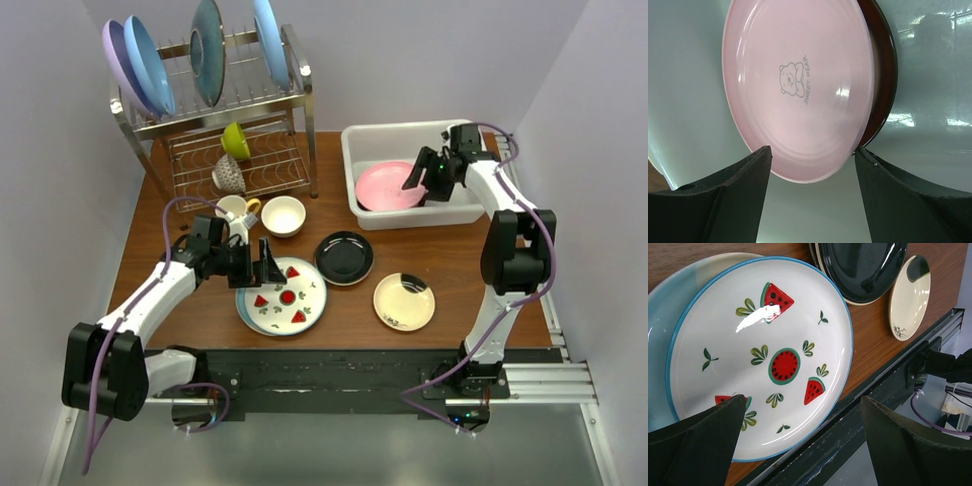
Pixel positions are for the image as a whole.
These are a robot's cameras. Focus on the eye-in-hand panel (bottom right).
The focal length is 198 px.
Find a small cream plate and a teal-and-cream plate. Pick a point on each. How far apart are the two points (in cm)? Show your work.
Small cream plate: pixel (908, 296), depth ≈ 38.2 cm
Teal-and-cream plate: pixel (663, 319), depth ≈ 13.9 cm
Offset across the image ≈ 31.1 cm
Depth offset = 38.2 - 13.9 = 24.3 cm
Total distance = sqrt(offset across the image^2 + depth offset^2) = sqrt(31.1^2 + 24.3^2) = 39.5 cm
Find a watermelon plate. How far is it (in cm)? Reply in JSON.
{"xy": [776, 356], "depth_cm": 20.3}
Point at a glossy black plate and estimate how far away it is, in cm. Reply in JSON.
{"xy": [865, 268], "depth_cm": 24.6}
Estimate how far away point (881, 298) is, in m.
0.33
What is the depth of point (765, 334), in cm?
18.7
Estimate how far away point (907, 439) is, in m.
0.08
